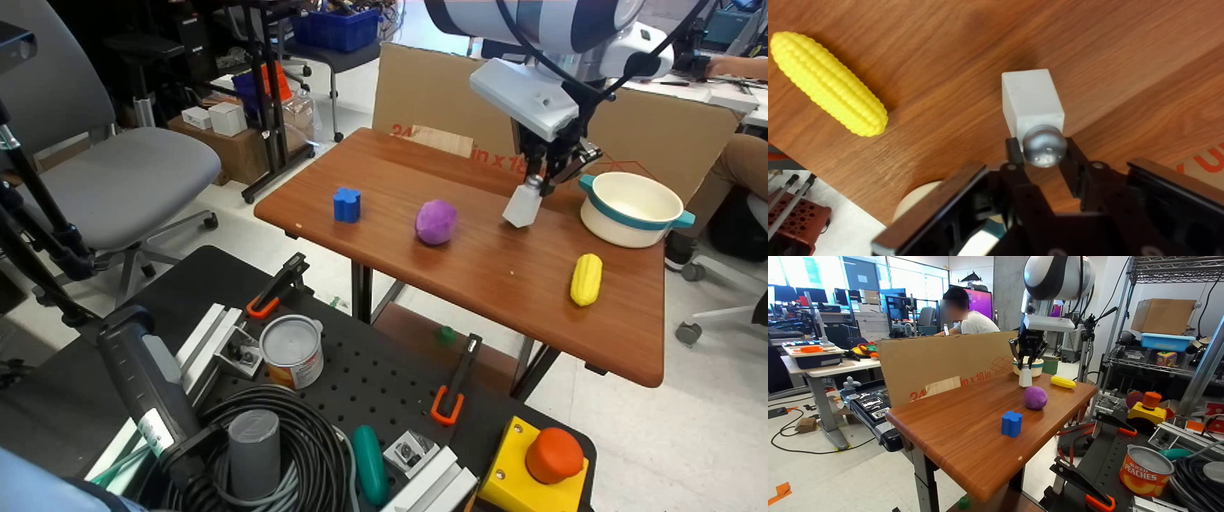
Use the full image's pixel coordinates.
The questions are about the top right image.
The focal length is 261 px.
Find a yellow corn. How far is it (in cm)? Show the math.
Pixel: (828, 83)
Edges: (812, 100), (844, 65)
Apparent size = √((844 − 812)² + (100 − 65)²) = 47 px
True size ≈ 3.5 cm
Depth = focal length × true size / apparent size = 261 × 3.5 / 47 = 19.4 cm
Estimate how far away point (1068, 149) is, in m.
0.151
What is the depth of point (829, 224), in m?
1.309
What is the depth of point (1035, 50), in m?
0.199
